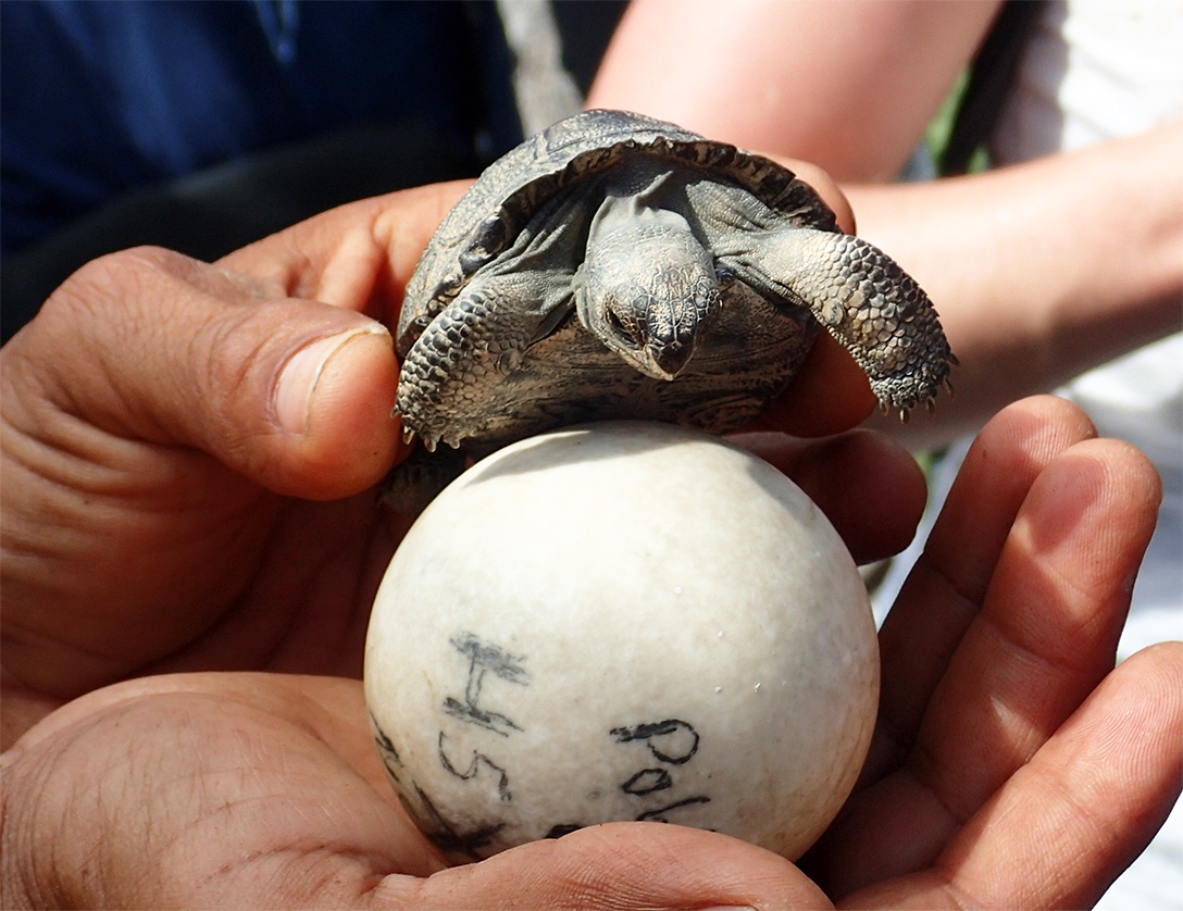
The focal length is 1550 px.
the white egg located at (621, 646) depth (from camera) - 0.164 meters
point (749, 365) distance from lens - 0.197 meters
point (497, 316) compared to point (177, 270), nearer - Point (497, 316)
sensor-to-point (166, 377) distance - 0.197 meters
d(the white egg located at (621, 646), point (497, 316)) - 0.041 meters
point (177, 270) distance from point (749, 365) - 0.078 meters
